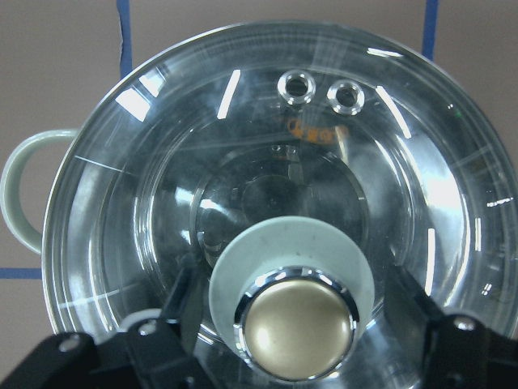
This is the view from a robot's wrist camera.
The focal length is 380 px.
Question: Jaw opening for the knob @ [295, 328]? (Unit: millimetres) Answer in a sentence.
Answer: In reality, the knob @ [295, 328] is 37 mm wide.

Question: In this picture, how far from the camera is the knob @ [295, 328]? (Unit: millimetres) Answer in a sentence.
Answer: Relative to the camera, the knob @ [295, 328] sits at a depth of 130 mm.

